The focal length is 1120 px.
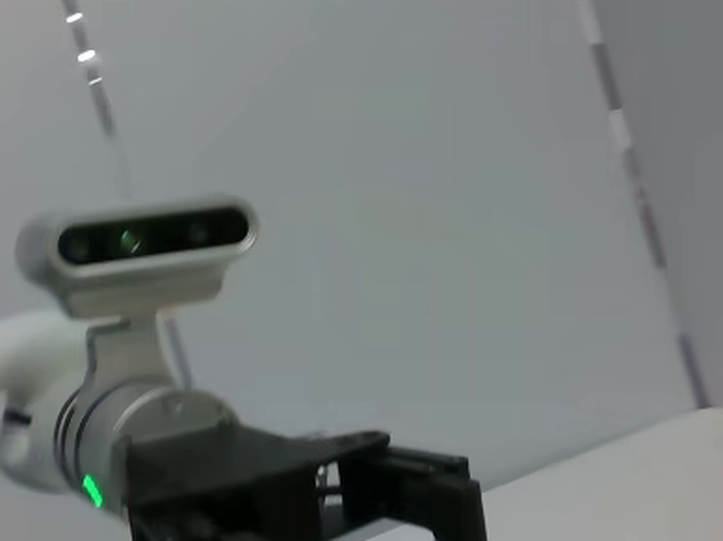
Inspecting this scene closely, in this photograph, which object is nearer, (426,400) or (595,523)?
(595,523)

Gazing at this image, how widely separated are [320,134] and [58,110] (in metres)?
0.206

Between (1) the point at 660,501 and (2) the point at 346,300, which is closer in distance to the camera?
(1) the point at 660,501

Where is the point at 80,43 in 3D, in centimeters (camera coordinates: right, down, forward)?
(-21.6, -17.5, 86.1)

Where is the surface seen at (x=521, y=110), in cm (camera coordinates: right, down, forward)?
(13.4, -13.4, 95.0)

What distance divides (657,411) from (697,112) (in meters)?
0.266

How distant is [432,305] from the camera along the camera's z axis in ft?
3.062

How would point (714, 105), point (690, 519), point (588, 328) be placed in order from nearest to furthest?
point (690, 519) → point (714, 105) → point (588, 328)

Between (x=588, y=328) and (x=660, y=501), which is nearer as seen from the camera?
(x=660, y=501)

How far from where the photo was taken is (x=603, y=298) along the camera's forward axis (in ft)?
3.178

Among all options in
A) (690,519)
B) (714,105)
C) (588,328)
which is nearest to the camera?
(690,519)

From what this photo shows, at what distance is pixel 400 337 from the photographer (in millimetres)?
927

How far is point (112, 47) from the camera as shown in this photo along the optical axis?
868mm

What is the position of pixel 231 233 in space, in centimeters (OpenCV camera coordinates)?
(-4.6, -1.3, 39.3)

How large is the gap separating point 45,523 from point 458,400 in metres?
0.342

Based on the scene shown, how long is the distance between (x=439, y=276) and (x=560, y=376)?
136mm

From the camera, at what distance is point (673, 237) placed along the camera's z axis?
3.100 feet

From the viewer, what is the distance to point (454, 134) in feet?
3.070

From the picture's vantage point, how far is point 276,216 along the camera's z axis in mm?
901

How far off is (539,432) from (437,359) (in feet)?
0.357

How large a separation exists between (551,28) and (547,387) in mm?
303

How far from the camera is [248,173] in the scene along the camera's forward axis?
89.5cm

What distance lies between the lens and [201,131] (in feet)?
2.906
